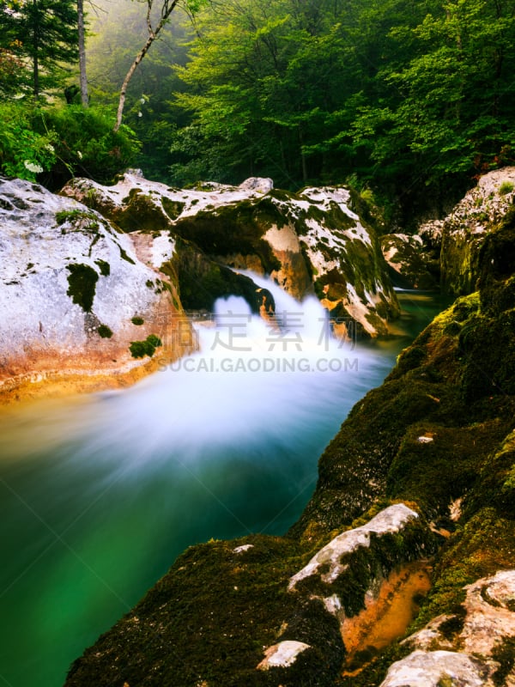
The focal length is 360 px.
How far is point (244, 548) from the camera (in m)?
1.78
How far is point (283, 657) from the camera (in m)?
1.07
